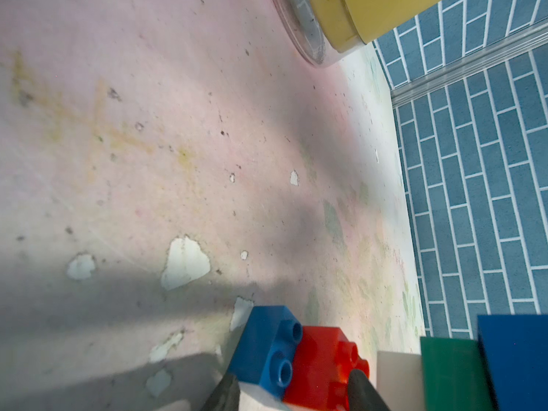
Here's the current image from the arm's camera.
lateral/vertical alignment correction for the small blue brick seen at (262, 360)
Left by 12 millimetres; up by 6 millimetres.

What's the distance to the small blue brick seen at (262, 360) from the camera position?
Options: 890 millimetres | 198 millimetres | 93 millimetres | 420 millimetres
93 millimetres

